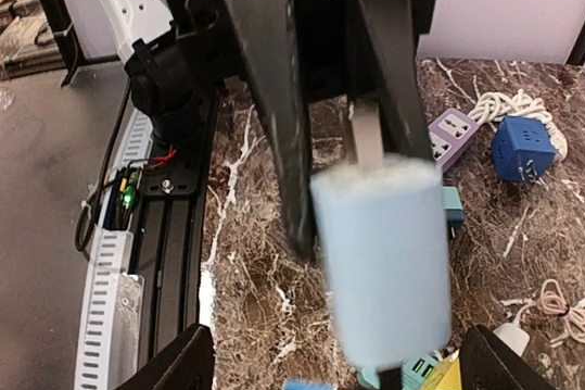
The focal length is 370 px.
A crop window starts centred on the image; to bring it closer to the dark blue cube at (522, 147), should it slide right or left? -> right
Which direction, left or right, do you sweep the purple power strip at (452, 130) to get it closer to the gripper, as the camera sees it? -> left
